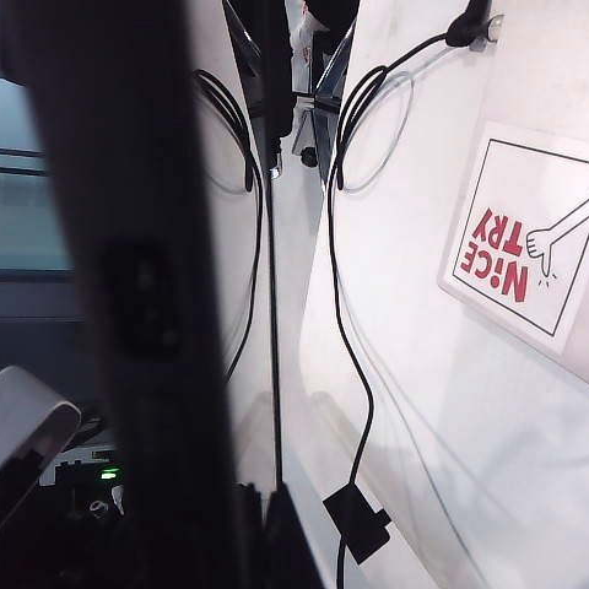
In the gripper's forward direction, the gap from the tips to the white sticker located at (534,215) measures 18.4 centimeters.
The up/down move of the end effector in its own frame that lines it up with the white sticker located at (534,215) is 2.5 centimeters down.
